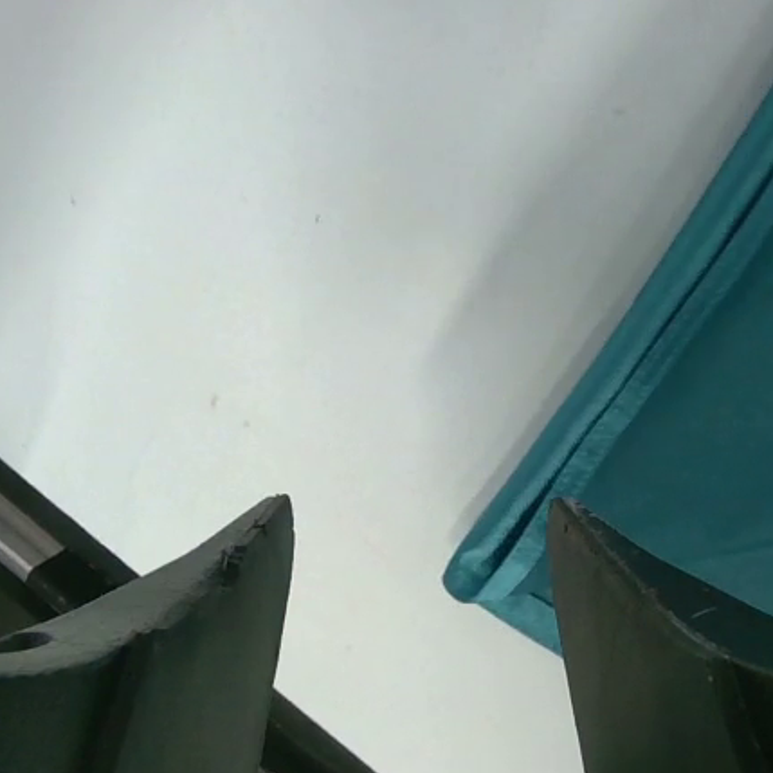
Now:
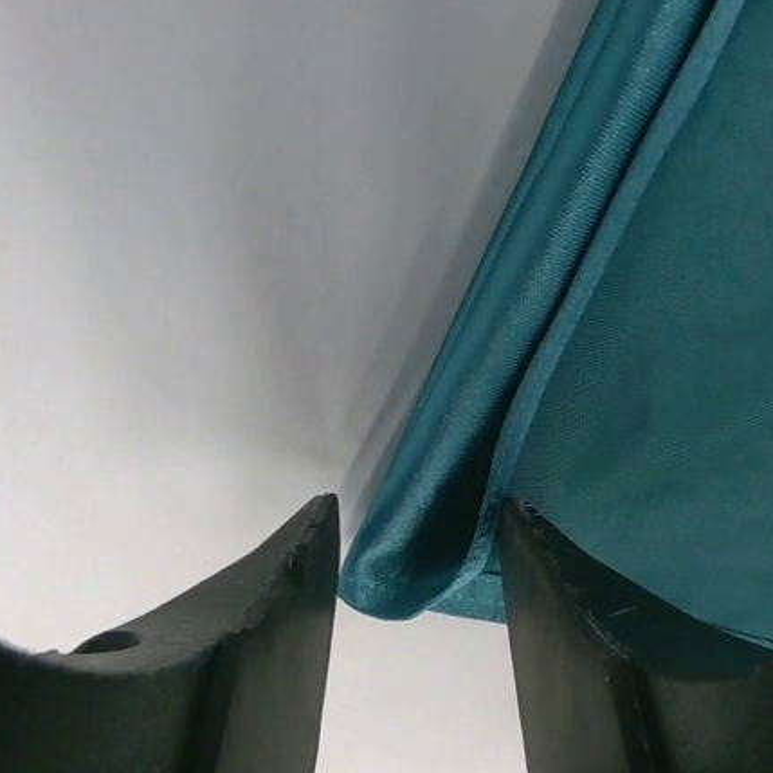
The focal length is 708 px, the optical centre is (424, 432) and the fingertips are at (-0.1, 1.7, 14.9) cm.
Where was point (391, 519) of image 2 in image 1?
[488, 534]
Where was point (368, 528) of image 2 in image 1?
[470, 536]
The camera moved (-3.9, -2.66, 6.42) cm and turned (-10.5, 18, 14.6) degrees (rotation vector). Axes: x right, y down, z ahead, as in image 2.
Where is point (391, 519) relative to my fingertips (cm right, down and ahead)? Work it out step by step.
Match in image 1: (488, 534)
Lens distortion: small
Without the rotation = (488, 534) rotated by (10.5, -18, -14.6) degrees = (272, 414)
Disparity in x = 272 - 391 = -119 px
Pixels from centre = 272 - 424 = -152 px
Depth = (focal length * move right - pixels from centre * move ahead) / disparity = (708 * (-3.9) - (-152) * 6.42) / (-119) = (-2761.2 - (-975.84)) / (-119) = -1785.36 / (-119) = 15.0 cm
Right of the camera = (x - centre x) * depth / focal length = (391 - 424) * 15.0 / 708 = -0.7 cm
Down from the camera = (y - centre y) * depth / focal length = (519 - 432) * 15.0 / 708 = 1.8 cm
From the fingertips = (right, down, depth) - fingertips = (-0.7, 1.8, 15.0) - (-0.1, 1.7, 14.9) = (-0.6, 0.1, 0.1) cm
Between the fingers? yes
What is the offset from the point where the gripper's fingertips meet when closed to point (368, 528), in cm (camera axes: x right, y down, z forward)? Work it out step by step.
Match in image 1: (470, 536)
Lens distortion: small
Without the rotation = (470, 536) rotated by (10.5, -18, -14.6) degrees = (255, 420)
Disparity in x = 255 - 368 = -113 px
Pixels from centre = 255 - 424 = -169 px
Depth = (focal length * move right - pixels from centre * move ahead) / disparity = (708 * (-3.9) - (-169) * 6.42) / (-113) = (-2761.2 - (-1084.98)) / (-113) = -1676.22 / (-113) = 14.8 cm
Right of the camera = (x - centre x) * depth / focal length = (368 - 424) * 14.8 / 708 = -1.2 cm
Down from the camera = (y - centre y) * depth / focal length = (528 - 432) * 14.8 / 708 = 2.0 cm
From the fingertips = (right, down, depth) - fingertips = (-1.2, 2.0, 14.8) - (-0.1, 1.7, 14.9) = (-1.1, 0.3, -0.1) cm
Between the fingers? yes
